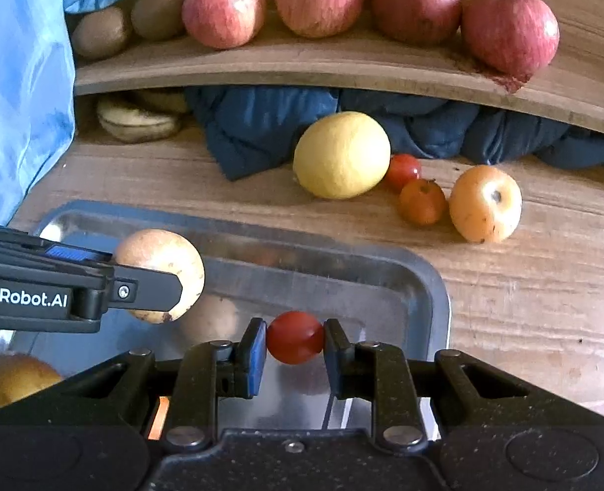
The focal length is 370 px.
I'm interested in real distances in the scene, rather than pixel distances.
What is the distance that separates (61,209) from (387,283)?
252 mm

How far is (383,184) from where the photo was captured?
0.25 meters

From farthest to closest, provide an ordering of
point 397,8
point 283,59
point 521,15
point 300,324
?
point 283,59 → point 397,8 → point 521,15 → point 300,324

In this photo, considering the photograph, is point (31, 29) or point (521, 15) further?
point (31, 29)

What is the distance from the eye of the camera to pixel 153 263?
0.548 ft

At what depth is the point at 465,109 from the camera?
234 millimetres

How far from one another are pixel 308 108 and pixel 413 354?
17.3 centimetres

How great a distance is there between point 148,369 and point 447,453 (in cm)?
6.9

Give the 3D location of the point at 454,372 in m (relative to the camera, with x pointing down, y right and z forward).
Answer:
(0.031, 0.037, 0.081)

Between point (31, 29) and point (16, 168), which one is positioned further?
point (16, 168)

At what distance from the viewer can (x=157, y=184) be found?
0.918 ft

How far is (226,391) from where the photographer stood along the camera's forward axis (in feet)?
0.32

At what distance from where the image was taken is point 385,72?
218 mm

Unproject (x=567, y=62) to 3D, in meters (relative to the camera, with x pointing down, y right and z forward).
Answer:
(-0.146, 0.214, 0.216)

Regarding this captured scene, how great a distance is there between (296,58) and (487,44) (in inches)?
5.16

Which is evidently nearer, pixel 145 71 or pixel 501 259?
pixel 501 259

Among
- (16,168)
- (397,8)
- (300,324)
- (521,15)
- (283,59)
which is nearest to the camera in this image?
(300,324)

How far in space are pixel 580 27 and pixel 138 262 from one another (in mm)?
373

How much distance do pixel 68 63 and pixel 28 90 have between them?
0.04 meters

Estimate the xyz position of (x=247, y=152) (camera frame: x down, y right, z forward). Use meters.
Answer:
(-0.069, -0.040, 0.270)

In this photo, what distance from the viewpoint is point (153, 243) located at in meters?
0.17

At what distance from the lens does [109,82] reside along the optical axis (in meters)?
0.27

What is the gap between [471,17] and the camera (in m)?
0.19
